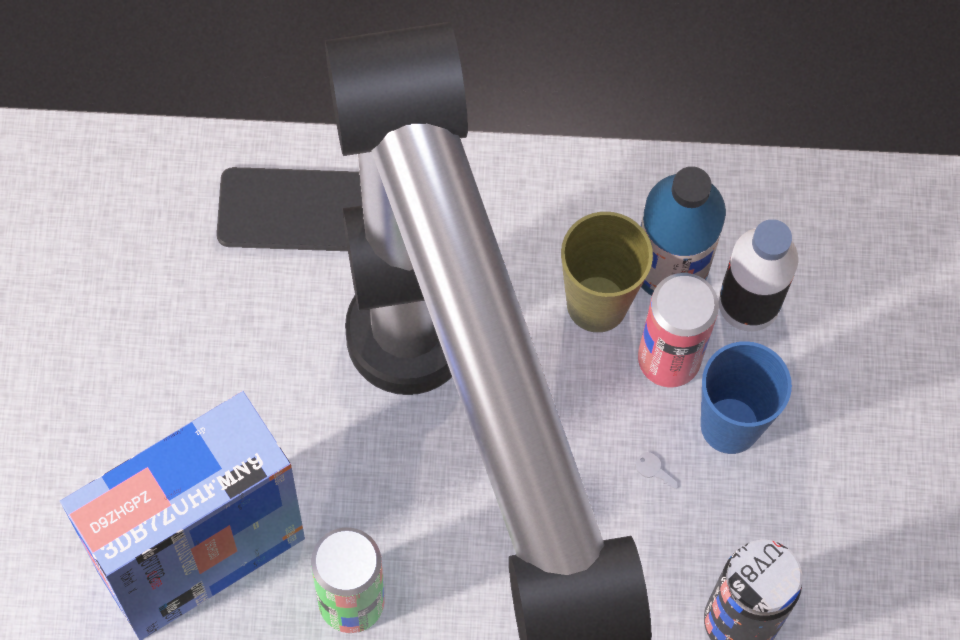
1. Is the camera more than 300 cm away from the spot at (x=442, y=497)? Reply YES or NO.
NO
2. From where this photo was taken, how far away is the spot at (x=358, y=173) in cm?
About 202 cm
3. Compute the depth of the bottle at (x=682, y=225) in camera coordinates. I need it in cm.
About 187 cm
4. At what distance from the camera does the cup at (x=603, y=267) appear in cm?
About 198 cm
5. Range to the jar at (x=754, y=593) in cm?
About 175 cm
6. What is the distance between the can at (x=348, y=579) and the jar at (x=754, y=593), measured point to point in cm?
About 30 cm
